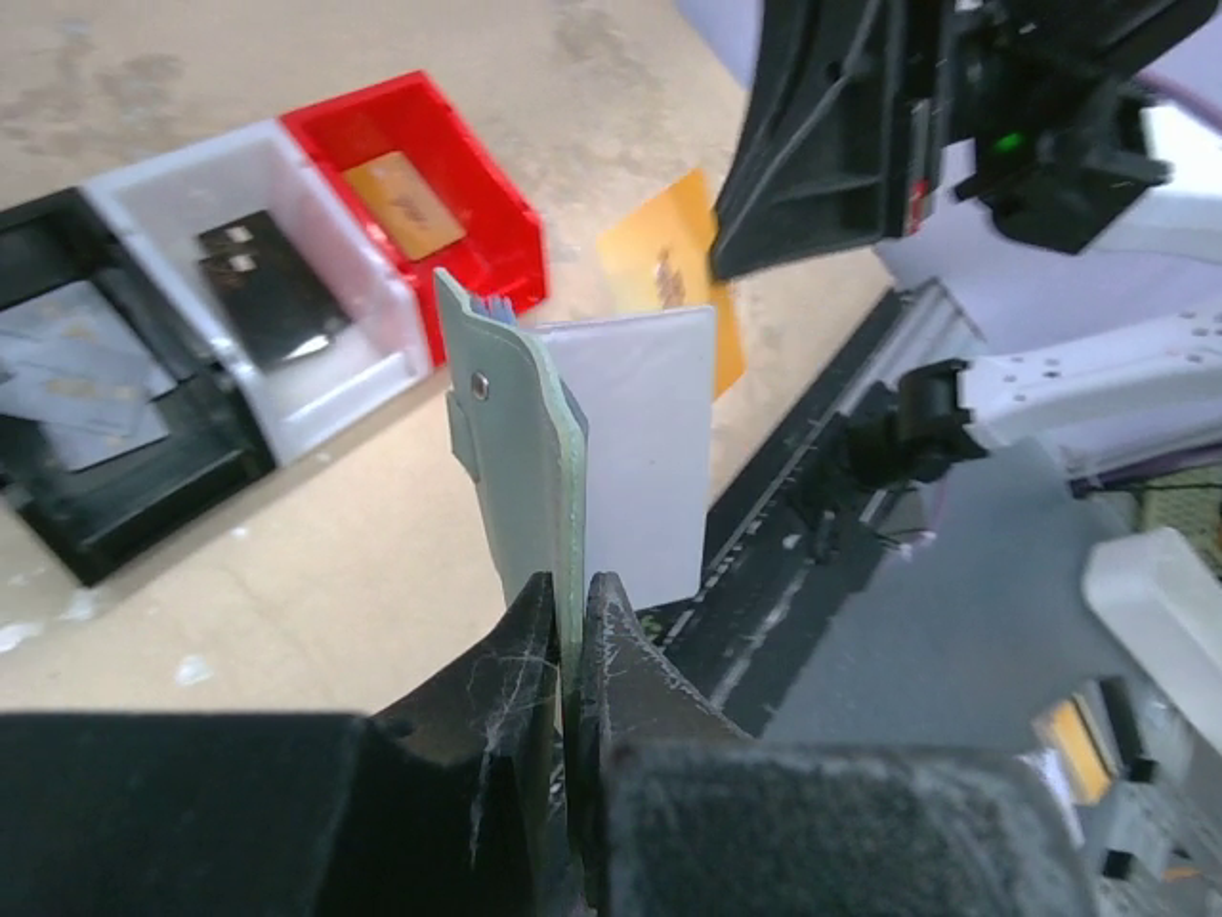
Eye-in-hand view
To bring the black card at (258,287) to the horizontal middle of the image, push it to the right.
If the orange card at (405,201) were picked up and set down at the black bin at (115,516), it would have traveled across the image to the left.
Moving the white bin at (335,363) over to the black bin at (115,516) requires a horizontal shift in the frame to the left.
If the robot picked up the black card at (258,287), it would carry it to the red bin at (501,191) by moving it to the right in the frame.
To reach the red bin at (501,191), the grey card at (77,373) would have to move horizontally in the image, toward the right.
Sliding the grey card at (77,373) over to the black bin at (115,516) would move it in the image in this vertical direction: down.
